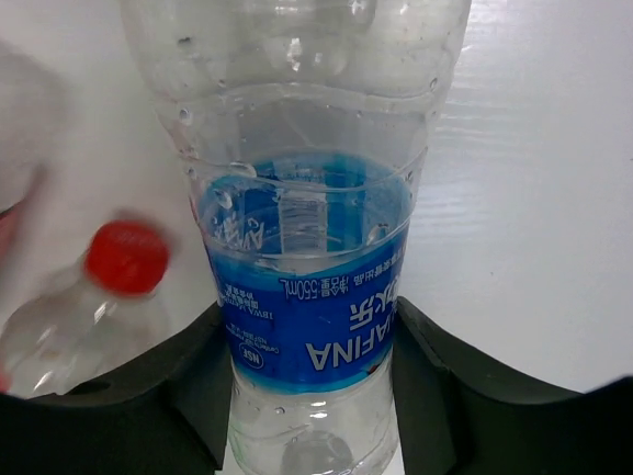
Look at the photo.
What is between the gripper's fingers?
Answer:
A clear plastic bottle with a blue label
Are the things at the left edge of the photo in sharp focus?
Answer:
No, they're blurry
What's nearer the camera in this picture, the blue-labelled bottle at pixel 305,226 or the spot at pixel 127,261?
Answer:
The blue-labelled bottle
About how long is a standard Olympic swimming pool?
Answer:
An Olympic swimming pool is 50 metres long.
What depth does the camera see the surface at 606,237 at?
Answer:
About 17.9 centimeters
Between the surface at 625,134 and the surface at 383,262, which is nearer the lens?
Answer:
The surface at 383,262
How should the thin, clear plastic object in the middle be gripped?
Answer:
Gently, to avoid crushing it
